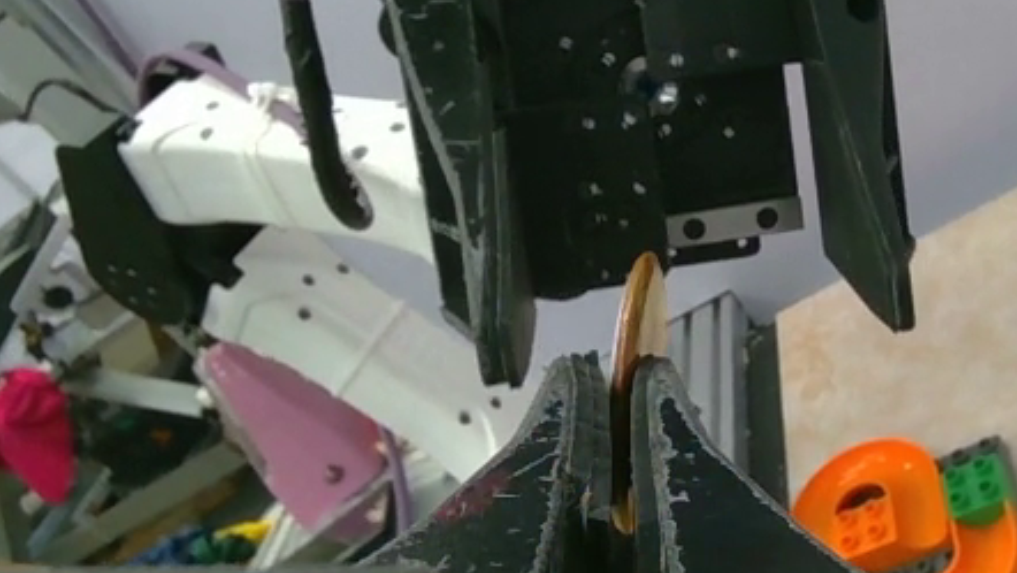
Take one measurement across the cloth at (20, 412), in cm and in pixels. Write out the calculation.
Actual span ≈ 28.0 cm
Edges: (20, 369), (20, 477)
Apparent span = 477 - 369 = 108 px
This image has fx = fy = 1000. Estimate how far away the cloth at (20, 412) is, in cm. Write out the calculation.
Depth = focal length * actual span / apparent span = 1000 * 28.0 / 108 = 259.3 cm
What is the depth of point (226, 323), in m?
0.53
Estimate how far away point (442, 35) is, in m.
0.23
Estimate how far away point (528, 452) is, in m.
0.10
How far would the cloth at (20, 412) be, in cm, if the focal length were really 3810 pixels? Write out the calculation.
Depth = focal length * actual span / apparent span = 3810 * 28.0 / 108 = 987.8 cm
